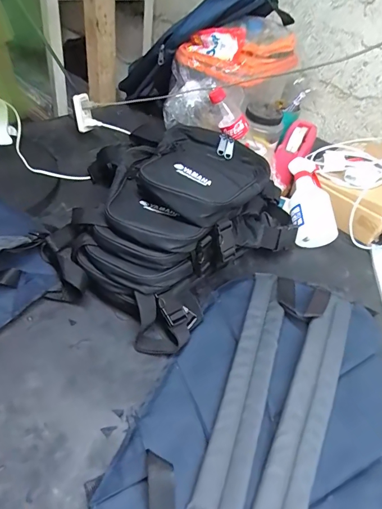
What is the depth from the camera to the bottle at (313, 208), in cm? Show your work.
Edges: (298, 157), (318, 247)
Physical size parallel to the image plane ≈ 18.4 cm
Size in the image = √((318 − 298)² + (247 − 157)²) = 92 px
Focal length ≈ 370 px
Depth = focal length × physical size ÷ size in the image = 370 × 18.4 ÷ 92 = 74.0 cm
